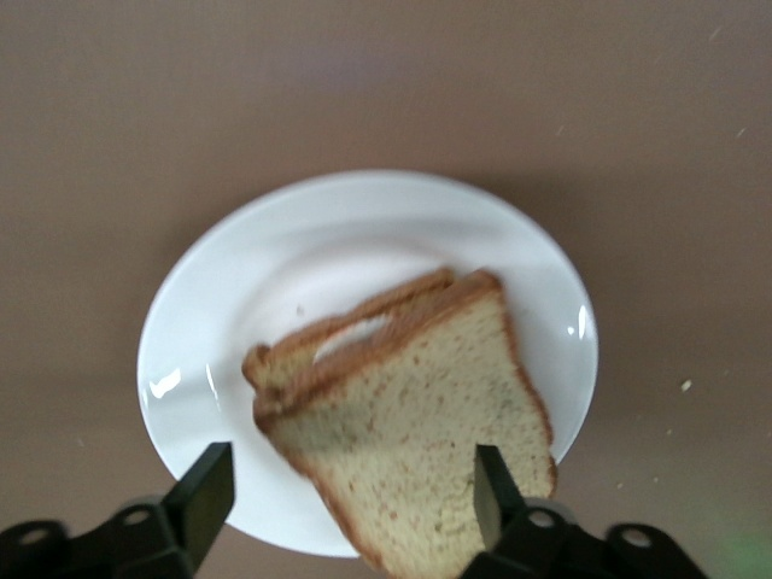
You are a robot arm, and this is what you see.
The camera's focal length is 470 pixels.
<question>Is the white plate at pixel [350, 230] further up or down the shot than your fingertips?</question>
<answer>Up.</answer>
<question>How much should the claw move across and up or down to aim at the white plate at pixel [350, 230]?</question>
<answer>Left by 0.6 cm and up by 8.1 cm.</answer>
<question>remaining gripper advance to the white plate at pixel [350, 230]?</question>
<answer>5.8 cm.</answer>
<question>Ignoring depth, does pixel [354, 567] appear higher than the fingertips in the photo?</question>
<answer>No.</answer>
